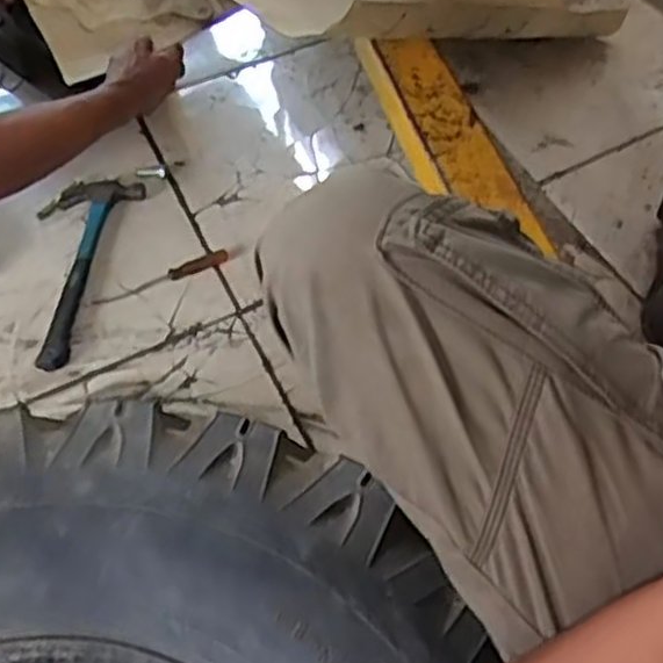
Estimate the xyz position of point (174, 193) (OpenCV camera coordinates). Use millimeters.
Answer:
(-194, -173, 1032)

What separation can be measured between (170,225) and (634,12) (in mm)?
705

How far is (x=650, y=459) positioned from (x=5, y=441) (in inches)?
17.96

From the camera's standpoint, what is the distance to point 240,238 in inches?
39.23

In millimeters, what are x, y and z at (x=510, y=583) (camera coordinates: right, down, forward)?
(94, 131, 445)

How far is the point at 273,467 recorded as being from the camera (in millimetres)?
614

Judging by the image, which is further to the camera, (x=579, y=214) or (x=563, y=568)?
(x=579, y=214)

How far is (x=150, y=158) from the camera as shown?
3.486 ft

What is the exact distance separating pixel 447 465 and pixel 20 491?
1.059 feet

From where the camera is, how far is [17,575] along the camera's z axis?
0.575m

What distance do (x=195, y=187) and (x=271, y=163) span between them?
0.102 meters

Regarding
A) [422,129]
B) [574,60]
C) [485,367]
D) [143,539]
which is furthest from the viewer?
[574,60]

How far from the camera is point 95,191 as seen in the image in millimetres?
1014

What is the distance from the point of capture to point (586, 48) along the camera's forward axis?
106.7 centimetres

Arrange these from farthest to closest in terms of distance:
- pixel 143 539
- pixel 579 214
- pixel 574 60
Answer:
pixel 574 60 → pixel 579 214 → pixel 143 539

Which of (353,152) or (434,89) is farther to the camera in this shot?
(353,152)

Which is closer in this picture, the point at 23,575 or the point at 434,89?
the point at 23,575

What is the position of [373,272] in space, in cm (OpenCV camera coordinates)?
(2.2, -3.1, 42.3)

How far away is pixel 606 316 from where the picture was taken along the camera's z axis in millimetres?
448

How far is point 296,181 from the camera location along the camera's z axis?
1046 millimetres

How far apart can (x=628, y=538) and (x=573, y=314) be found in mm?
114

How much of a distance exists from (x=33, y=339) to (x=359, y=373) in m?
0.600

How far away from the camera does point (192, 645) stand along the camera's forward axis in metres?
0.558
